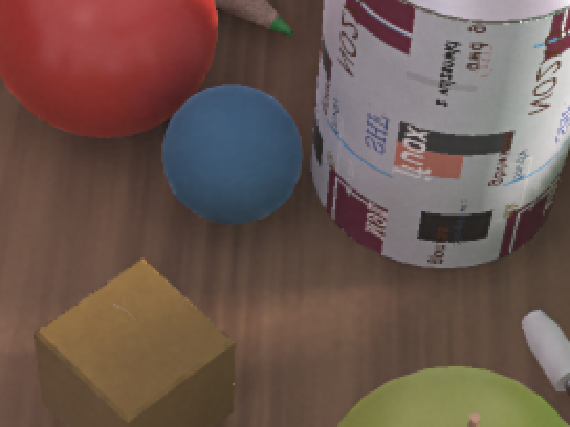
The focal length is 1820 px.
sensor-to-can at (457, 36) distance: 0.447 meters.
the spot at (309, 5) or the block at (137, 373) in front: The block at (137, 373).
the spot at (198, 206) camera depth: 0.515 meters.
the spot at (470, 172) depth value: 0.488 meters.
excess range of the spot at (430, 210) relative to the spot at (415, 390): 0.070 meters.
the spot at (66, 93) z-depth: 0.515 meters.
